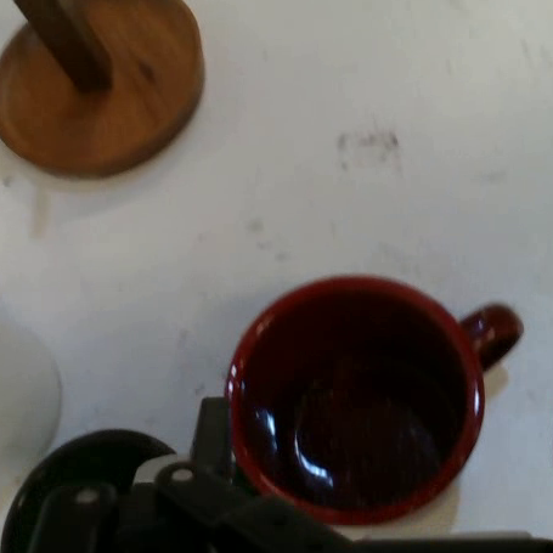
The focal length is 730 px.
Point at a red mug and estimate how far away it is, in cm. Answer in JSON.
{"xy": [356, 388], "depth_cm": 36.6}
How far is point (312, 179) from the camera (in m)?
0.420
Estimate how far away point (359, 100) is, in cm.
43.2
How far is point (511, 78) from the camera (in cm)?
41.1
